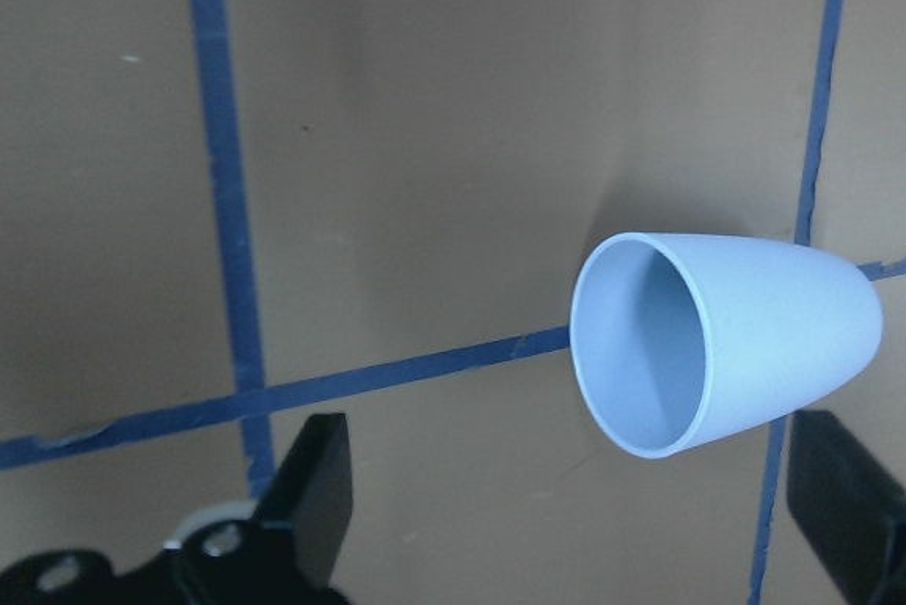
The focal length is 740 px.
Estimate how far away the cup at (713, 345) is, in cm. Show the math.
Real size ≈ 12.2 cm
Opposite edges: (572, 345), (878, 345)
Size in pixels = 878 − 572 = 306 px
Depth = focal length × real size / size in pixels = 740 × 12.2 / 306 = 29.5 cm
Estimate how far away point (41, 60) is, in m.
0.200
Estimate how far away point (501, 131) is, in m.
0.259
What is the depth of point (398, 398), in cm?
27.2
